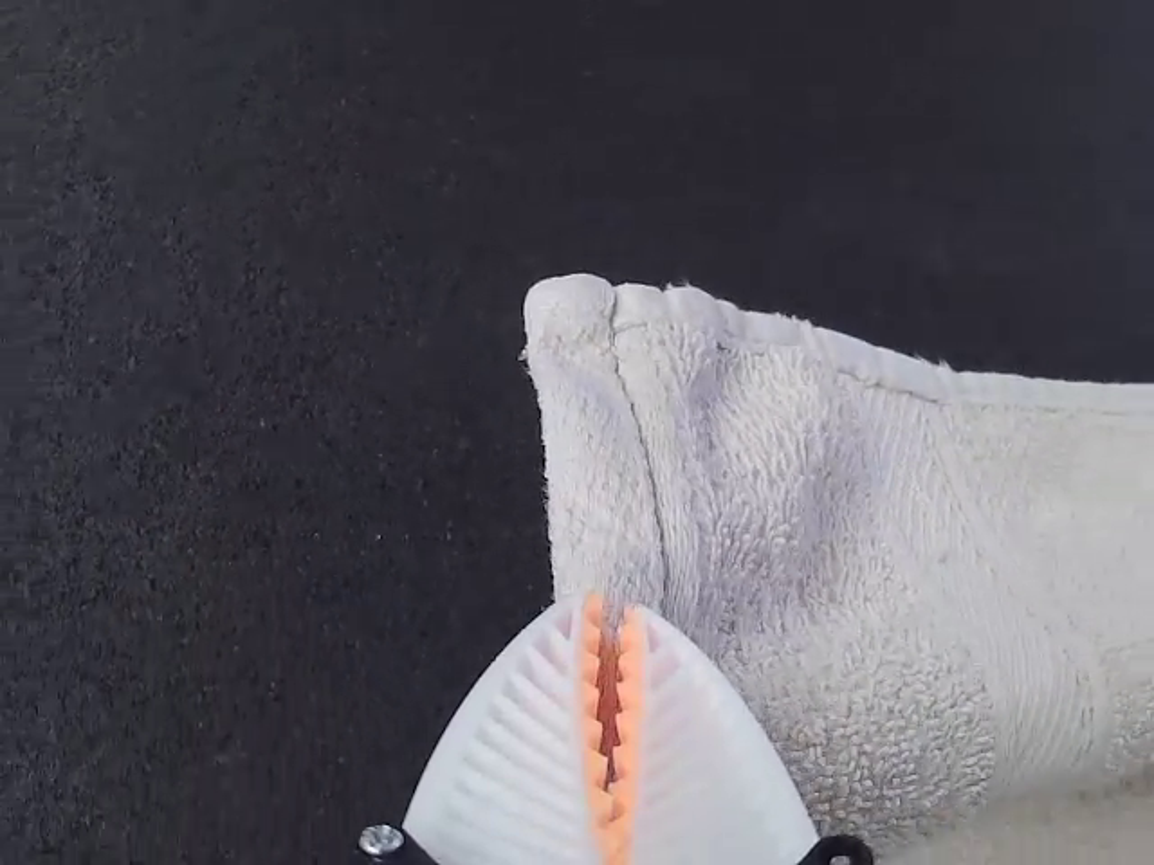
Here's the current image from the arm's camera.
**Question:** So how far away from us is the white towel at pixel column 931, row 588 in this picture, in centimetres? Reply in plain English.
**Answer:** The distance from the camera to the white towel at pixel column 931, row 588 is 15.8 cm.

